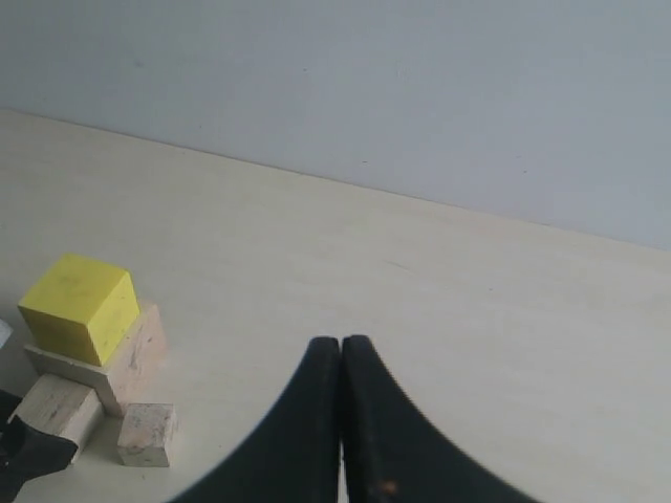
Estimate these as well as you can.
Compute the depth of the smallest cube at (x=150, y=423) in camera coordinates. I need it in millimetres. Just the number.
=> 444
Wider than 140 mm? I mean the yellow cube at (x=80, y=309). True or false?
=> False.
What's the smallest cube at (x=150, y=423)'s width in millimetres? Just the number.
=> 43
